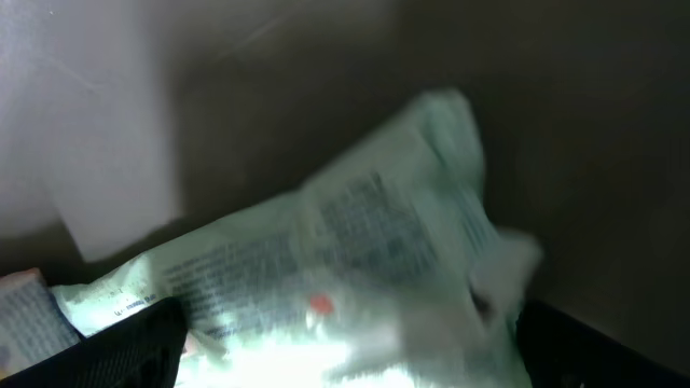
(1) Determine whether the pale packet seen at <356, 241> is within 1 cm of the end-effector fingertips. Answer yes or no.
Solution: no
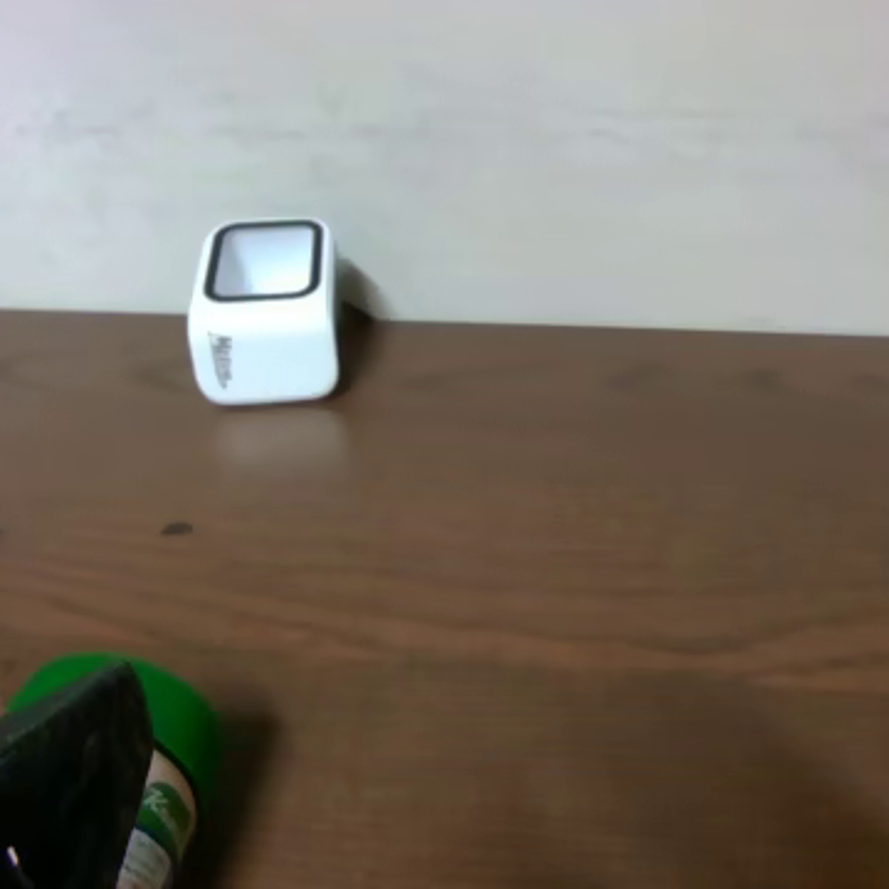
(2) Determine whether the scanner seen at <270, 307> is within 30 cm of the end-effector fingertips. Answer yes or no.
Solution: no
